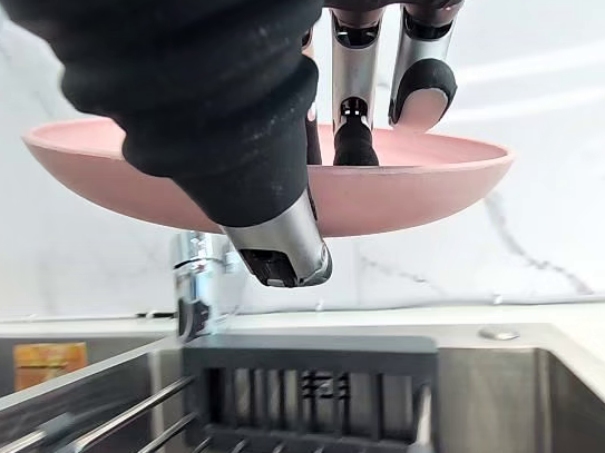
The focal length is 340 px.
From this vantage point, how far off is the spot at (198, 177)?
0.061 metres
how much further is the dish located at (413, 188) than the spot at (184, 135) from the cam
0.040 metres
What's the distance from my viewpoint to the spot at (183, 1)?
0.040 metres
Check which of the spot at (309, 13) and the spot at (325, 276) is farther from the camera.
the spot at (325, 276)
